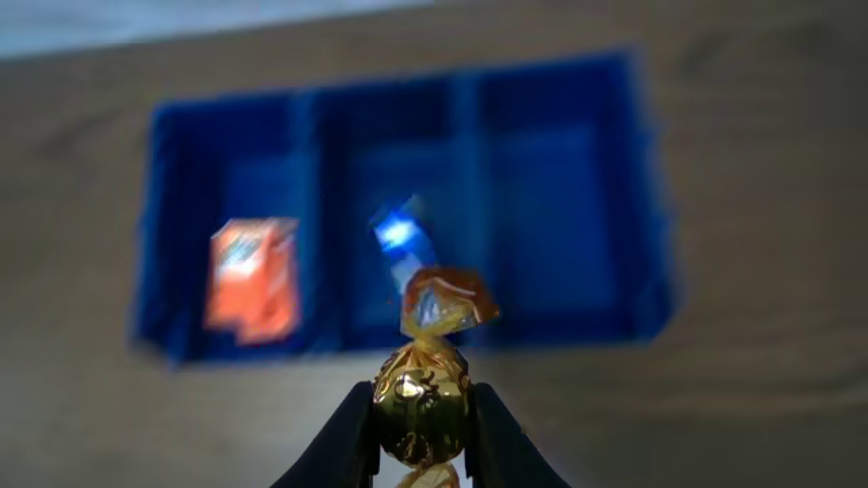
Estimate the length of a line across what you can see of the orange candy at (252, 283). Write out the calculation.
Real span ≈ 8.4 cm
Endpoints: (252, 218), (252, 344)
Span in pixels = 344 - 218 = 126 px
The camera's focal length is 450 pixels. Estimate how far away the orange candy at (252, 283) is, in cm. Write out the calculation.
Depth = focal length * real span / span in pixels = 450 * 8.4 / 126 = 30.0 cm
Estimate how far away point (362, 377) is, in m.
0.308
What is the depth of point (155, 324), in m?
0.263
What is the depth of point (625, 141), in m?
0.258
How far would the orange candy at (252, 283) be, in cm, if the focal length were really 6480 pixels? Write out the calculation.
Depth = focal length * real span / span in pixels = 6480 * 8.4 / 126 = 432.0 cm
